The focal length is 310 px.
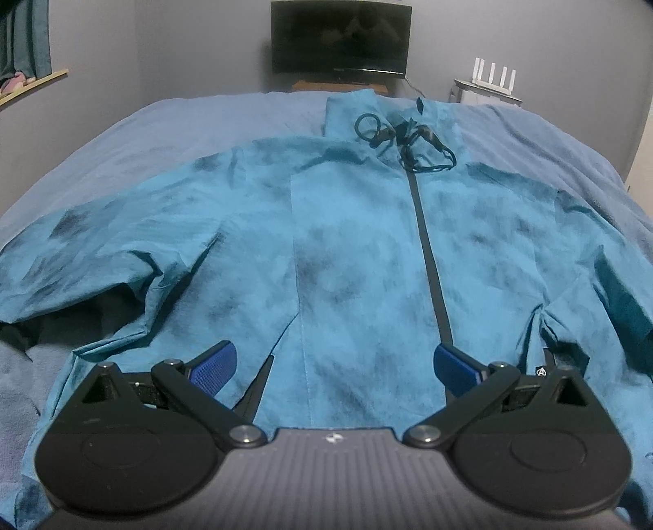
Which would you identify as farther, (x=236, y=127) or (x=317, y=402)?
(x=236, y=127)

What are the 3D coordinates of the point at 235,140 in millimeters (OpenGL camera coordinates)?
(-196, 263, -546)

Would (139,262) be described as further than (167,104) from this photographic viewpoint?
No

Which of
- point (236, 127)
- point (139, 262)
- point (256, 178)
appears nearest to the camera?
point (139, 262)

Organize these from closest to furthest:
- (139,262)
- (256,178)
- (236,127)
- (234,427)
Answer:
(234,427) < (139,262) < (256,178) < (236,127)

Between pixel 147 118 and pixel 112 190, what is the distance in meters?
0.498

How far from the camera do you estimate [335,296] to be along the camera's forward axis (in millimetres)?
314

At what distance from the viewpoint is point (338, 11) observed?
1172 mm

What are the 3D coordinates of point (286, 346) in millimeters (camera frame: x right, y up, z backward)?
(-42, -65, -261)

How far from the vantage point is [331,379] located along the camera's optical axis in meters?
0.244

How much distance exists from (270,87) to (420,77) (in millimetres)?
934

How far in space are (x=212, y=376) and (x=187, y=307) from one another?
196 millimetres

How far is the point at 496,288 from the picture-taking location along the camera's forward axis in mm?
326

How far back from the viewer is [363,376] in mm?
253

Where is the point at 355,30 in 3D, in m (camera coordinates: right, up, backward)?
(0.117, 1.304, -1.250)

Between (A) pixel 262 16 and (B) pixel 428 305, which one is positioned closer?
(B) pixel 428 305

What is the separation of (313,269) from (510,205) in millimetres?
344

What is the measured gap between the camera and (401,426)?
218 millimetres

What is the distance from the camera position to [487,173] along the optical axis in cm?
46.6

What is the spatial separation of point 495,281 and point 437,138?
305 mm

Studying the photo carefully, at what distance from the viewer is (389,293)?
32.1cm

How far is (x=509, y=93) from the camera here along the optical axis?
4.505 ft

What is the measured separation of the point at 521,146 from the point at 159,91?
2.272 m
